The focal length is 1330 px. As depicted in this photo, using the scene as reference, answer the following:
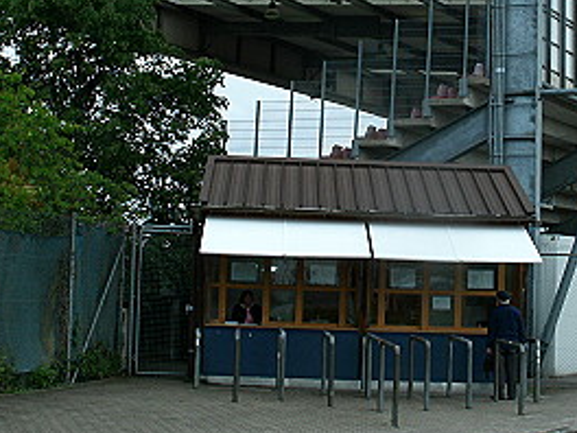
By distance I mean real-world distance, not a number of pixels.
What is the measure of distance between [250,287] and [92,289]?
2.51 m

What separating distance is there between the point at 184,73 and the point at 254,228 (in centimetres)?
838

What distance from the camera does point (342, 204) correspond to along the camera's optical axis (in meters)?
20.9

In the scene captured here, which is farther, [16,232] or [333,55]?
[333,55]

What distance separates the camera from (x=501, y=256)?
19795mm

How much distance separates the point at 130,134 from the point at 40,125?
4666mm

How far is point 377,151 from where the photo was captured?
26.1 m

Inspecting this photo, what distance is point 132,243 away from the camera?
22.3 m

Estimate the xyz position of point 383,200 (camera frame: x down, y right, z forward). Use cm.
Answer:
(-26, 151, 2111)

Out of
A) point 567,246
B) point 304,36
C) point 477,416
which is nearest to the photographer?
point 477,416

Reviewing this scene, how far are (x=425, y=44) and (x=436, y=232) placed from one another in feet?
27.4

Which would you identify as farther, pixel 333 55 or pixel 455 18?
pixel 333 55

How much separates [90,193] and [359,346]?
18.1 ft

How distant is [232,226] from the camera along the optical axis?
2006 cm

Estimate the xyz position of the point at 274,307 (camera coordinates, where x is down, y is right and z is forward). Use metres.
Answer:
(1.41, -0.21, 20.94)

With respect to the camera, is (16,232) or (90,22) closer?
(16,232)

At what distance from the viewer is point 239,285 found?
20.9 metres

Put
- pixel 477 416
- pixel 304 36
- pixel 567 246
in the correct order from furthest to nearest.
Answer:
pixel 304 36, pixel 567 246, pixel 477 416

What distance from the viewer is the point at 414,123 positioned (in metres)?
25.6

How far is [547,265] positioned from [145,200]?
823 centimetres

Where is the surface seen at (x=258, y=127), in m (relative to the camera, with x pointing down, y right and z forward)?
(-1.87, -0.62, 28.16)

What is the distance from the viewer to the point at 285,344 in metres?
20.2

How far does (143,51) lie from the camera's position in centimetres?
2714
